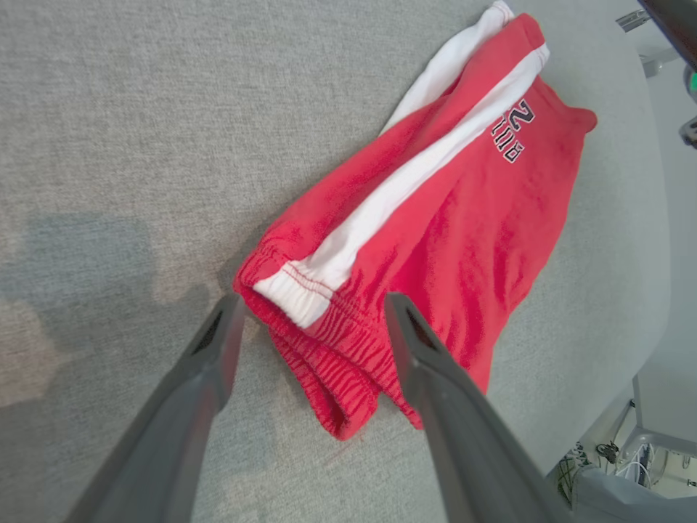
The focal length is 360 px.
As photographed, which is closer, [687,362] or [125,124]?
[125,124]

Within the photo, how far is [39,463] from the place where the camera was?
11.3 cm

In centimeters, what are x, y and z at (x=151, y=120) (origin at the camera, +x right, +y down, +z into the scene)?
(-8.0, -5.7, 13.7)

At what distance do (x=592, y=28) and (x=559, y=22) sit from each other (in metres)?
0.115

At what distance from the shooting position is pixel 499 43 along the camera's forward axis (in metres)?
0.258

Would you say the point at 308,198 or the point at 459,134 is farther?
the point at 459,134

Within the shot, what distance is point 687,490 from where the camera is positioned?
1633mm

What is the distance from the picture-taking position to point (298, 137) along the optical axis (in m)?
0.178

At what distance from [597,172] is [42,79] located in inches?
19.83

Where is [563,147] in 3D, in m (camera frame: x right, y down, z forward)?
(0.182, -0.096, 0.309)

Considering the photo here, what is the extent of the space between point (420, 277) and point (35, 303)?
0.167 m

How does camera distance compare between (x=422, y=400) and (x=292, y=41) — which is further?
(x=292, y=41)

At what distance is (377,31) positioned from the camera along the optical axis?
0.717ft

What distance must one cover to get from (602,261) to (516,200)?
0.741 feet

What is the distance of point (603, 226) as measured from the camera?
0.423 m

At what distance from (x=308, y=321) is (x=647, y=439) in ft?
5.255

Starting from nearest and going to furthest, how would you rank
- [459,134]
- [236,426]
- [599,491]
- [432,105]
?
[236,426]
[459,134]
[432,105]
[599,491]

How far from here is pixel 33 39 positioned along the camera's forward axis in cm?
11.5

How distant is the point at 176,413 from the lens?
0.065 m

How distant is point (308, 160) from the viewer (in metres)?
0.180

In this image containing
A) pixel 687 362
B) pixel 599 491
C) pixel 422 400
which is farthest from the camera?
pixel 687 362

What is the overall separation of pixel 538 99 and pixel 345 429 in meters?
0.299

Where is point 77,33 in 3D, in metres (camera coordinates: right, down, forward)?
(-0.103, -0.087, 0.123)
